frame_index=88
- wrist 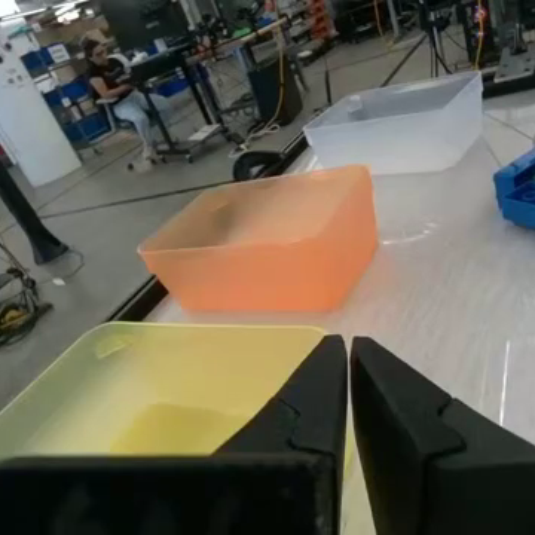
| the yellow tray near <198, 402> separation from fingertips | 23.7 cm |
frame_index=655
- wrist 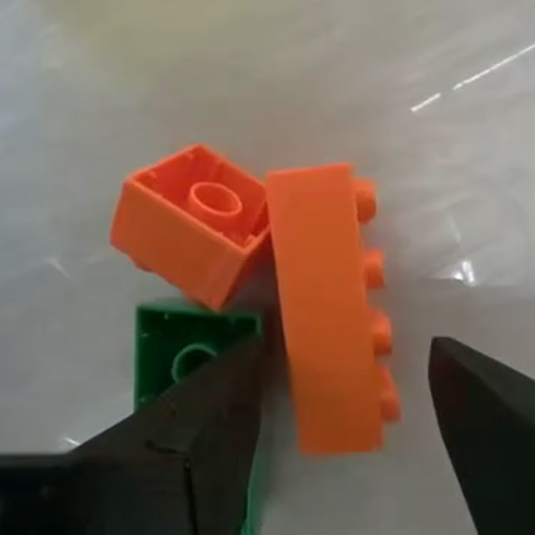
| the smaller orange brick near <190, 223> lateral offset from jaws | left by 3.5 cm |
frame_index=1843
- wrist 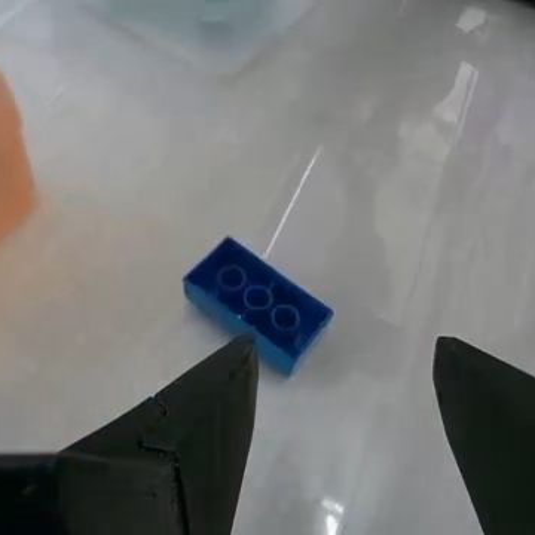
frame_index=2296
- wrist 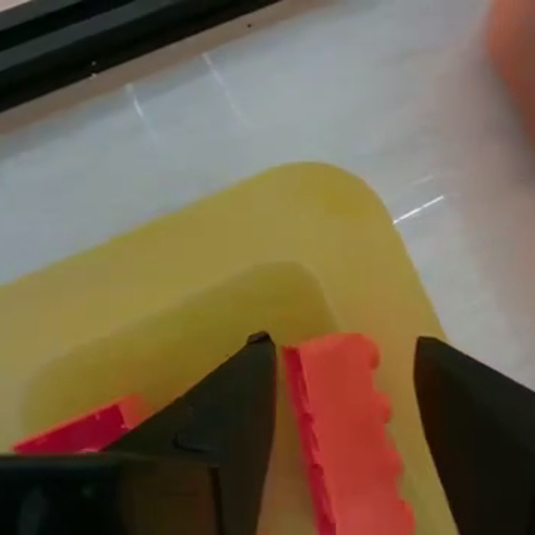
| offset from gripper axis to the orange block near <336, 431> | left by 0.2 cm; down by 2.3 cm |
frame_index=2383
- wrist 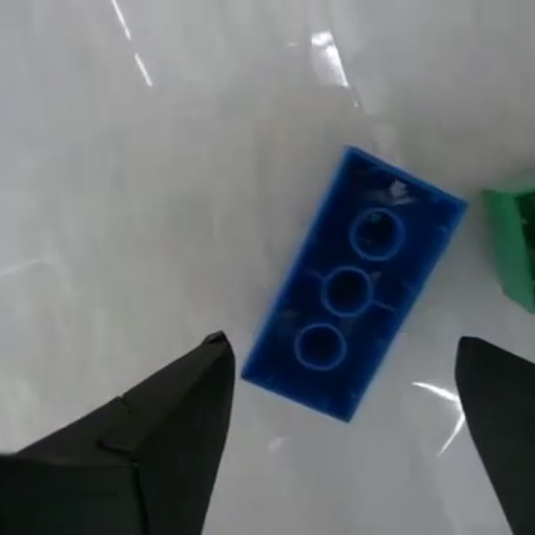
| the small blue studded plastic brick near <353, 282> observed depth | 11.9 cm |
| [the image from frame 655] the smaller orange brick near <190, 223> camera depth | 10.5 cm |
